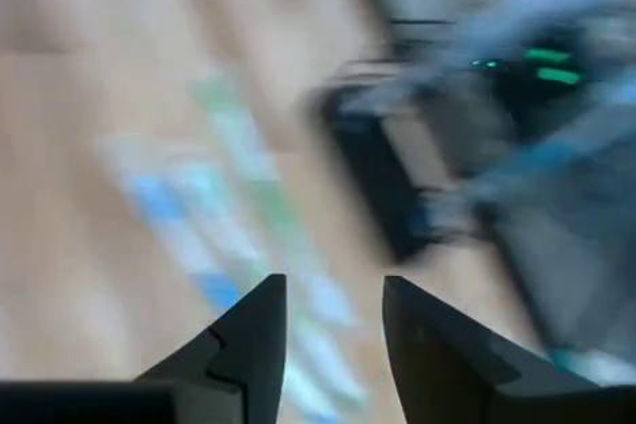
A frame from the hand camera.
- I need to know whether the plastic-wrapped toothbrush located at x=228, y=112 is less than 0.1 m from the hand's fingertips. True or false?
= False.
